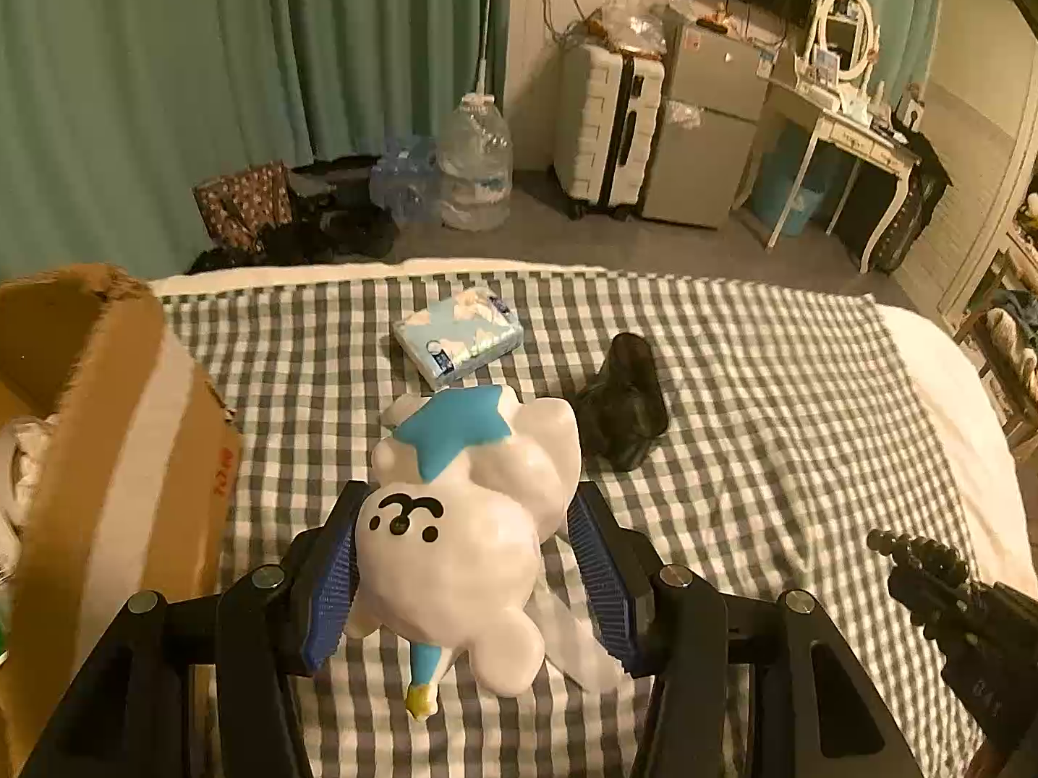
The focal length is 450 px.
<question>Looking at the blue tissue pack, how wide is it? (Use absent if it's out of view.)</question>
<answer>~7.4 cm.</answer>
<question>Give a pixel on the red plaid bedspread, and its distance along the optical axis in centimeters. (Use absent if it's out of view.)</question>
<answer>absent</answer>
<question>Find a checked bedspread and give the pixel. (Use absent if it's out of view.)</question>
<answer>(776, 426)</answer>
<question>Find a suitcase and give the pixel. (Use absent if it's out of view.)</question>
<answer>(606, 128)</answer>
